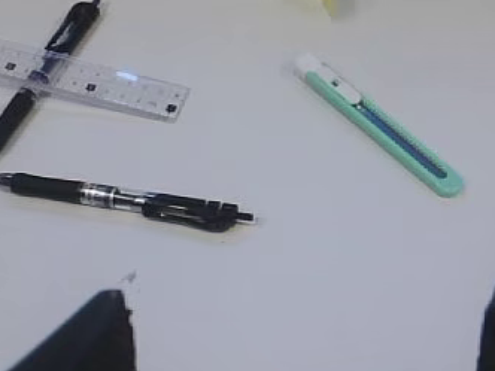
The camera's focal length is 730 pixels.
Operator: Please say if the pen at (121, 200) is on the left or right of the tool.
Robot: left
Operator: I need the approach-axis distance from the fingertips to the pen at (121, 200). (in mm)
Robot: 246mm
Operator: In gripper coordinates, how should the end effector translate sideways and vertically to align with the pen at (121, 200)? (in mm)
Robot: 92mm left / 109mm down
